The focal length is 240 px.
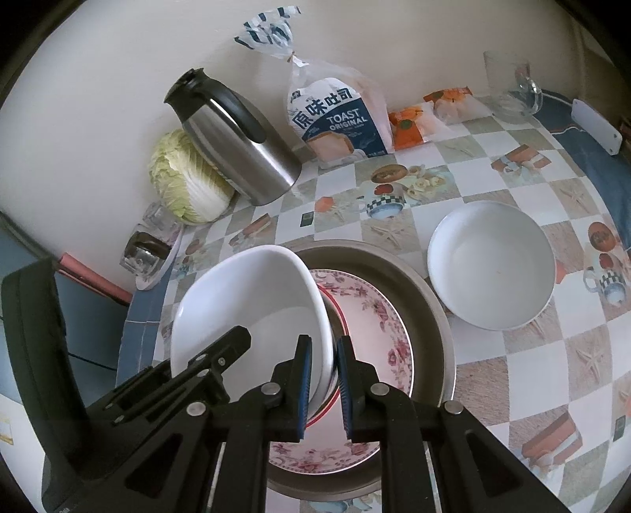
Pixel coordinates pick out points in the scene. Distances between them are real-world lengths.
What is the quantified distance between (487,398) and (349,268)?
6.90 inches

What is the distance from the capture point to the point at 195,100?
0.25 m

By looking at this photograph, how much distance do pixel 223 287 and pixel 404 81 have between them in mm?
466

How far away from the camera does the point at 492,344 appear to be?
17.1cm

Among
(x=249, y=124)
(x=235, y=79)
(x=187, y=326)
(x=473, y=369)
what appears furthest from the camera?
(x=235, y=79)

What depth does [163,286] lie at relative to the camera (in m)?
0.50

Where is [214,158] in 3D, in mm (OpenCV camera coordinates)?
(-174, -197, 339)

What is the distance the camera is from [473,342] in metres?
0.18

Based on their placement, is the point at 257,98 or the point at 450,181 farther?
the point at 257,98

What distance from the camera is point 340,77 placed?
9.35 inches

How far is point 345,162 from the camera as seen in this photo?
35.7 cm

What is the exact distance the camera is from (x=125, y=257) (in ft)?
1.68

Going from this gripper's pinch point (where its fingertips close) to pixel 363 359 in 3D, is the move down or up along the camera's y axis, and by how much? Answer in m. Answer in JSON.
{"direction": "down", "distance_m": 0.033}

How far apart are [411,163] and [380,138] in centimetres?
5.8

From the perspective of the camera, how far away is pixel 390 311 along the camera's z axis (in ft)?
0.59

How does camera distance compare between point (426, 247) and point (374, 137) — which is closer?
point (426, 247)

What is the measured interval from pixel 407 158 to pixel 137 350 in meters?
0.70

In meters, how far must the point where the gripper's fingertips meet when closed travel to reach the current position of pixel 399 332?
0.07

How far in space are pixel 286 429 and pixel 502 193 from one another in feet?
1.02

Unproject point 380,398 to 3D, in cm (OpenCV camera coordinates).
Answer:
(2.0, 4.0, 7.3)

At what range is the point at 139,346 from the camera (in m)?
0.46

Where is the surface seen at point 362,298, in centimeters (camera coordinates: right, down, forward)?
(3.7, 1.7, 20.5)

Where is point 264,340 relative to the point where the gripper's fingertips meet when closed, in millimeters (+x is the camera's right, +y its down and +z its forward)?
(-41, 9, 42)

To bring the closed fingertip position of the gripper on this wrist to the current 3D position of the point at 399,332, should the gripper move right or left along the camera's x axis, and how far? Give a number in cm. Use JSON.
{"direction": "right", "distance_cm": 5.9}

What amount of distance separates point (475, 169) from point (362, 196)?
16.4 cm

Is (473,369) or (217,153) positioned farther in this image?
(217,153)

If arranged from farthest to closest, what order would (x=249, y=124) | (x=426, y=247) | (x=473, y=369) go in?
(x=249, y=124) → (x=426, y=247) → (x=473, y=369)
